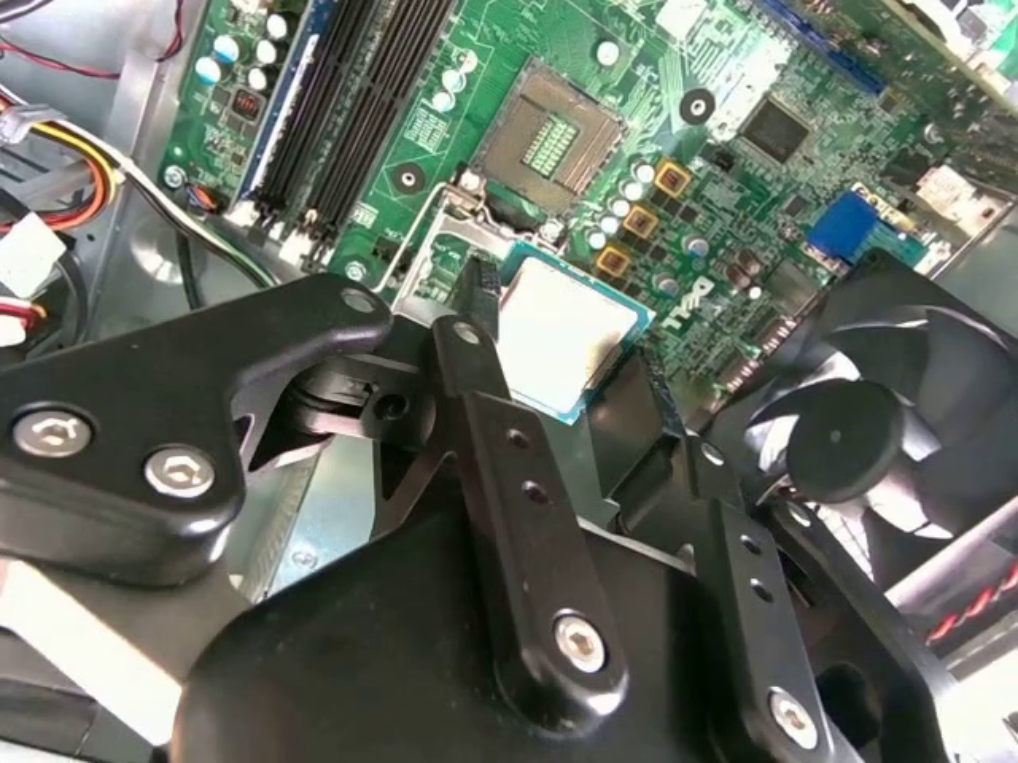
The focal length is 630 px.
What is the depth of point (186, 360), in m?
0.08
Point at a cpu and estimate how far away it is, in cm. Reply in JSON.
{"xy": [559, 333], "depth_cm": 15.2}
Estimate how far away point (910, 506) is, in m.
0.15
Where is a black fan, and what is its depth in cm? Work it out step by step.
Location: (861, 436)
Endpoints: (822, 503), (989, 324)
Apparent span = √((989 − 822)² + (503 − 324)²) = 245 px
True span ≈ 6.1 cm
Depth = focal length × true span ÷ apparent span = 630 × 6.1 ÷ 245 = 15.7 cm
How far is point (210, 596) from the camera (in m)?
0.06
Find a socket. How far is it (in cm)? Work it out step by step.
Location: (549, 143)
Endpoints: (519, 195), (581, 91)
Apparent span = √((581 − 519)² + (195 − 91)²) = 121 px
True span ≈ 4.1 cm
Depth = focal length × true span ÷ apparent span = 630 × 4.1 ÷ 121 = 21.3 cm
